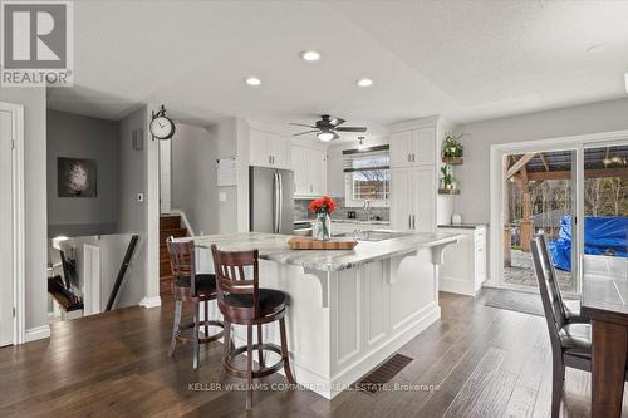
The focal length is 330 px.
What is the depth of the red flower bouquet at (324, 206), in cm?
250.0
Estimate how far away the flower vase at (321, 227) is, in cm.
254.9
